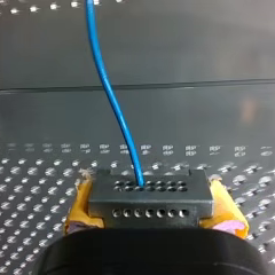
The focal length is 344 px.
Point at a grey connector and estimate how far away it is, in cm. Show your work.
Location: (150, 198)
Opposite edges: (88, 198), (211, 198)
Span in the image = 211 - 88 = 123 px
Actual span ~ 4.2 cm
Distance = focal length * actual span / span in the image = 344 * 4.2 / 123 = 11.7 cm
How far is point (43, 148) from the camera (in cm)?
33.5
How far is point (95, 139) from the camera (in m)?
0.316
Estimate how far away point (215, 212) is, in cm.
12.1
